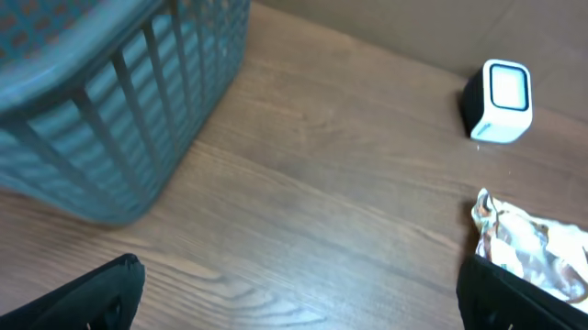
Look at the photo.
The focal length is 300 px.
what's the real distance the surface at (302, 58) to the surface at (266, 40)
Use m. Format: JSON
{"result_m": 0.080}
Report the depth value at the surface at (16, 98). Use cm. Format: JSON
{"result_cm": 14.9}
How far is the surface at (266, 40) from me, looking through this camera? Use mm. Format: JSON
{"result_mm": 585}
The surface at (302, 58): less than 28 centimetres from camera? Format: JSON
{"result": false}
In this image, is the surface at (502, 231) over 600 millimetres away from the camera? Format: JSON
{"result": false}
